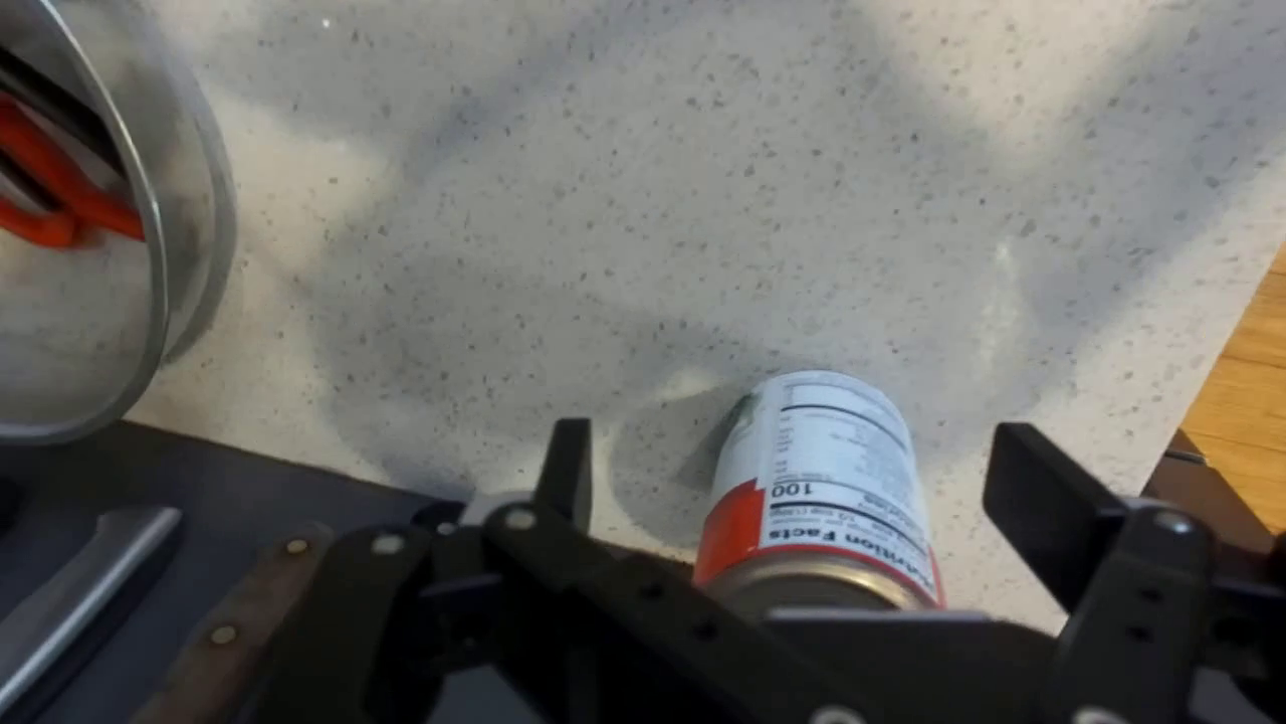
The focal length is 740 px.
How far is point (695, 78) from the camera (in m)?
0.246
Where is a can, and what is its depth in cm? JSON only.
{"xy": [823, 483], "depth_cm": 21.4}
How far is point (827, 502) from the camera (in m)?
0.206
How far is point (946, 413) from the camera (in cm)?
28.1
